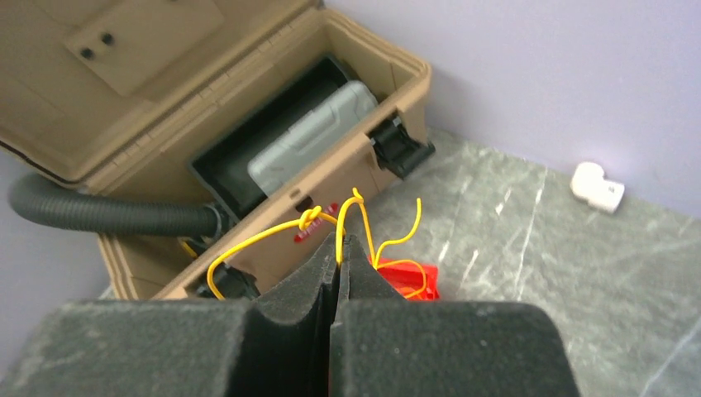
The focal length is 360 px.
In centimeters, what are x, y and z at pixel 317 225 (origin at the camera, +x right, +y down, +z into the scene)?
(-5.5, 3.9, 49.7)

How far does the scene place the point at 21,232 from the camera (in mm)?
512

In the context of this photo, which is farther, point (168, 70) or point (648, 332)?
point (168, 70)

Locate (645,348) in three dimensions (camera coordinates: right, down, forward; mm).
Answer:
(319, 168, 392)

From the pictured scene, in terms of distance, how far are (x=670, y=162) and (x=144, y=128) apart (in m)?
0.66

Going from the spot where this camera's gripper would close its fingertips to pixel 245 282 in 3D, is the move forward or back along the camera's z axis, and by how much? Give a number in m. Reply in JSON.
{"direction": "forward", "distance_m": 0.259}

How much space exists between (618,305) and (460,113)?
323mm

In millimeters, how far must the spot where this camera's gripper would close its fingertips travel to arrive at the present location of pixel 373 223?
400

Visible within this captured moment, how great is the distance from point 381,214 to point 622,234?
1.037ft

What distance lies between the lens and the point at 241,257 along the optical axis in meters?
0.40

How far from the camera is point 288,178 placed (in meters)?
0.47

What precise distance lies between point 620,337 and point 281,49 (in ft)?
1.87

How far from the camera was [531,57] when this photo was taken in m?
0.40

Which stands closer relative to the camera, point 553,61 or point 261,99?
point 553,61

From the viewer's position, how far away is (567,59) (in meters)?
0.38

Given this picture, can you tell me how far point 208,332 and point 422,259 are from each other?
0.49 m

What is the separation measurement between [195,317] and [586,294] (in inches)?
19.92

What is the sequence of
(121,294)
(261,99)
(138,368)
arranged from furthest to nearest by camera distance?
(261,99)
(121,294)
(138,368)

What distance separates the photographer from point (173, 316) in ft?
0.11

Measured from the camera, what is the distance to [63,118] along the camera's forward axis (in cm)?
45.4

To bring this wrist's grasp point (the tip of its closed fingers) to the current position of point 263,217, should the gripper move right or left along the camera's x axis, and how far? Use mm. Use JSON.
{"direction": "left", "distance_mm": 96}

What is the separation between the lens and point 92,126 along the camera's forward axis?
481mm

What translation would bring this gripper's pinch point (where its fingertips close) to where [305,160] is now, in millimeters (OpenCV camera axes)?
(-62, -67, 324)

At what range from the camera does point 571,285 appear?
0.44 metres

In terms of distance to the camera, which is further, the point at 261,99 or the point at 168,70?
the point at 261,99

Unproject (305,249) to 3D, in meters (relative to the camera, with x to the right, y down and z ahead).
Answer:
(-0.075, 0.076, 0.520)

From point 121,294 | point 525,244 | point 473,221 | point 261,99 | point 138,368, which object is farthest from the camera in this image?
point 261,99
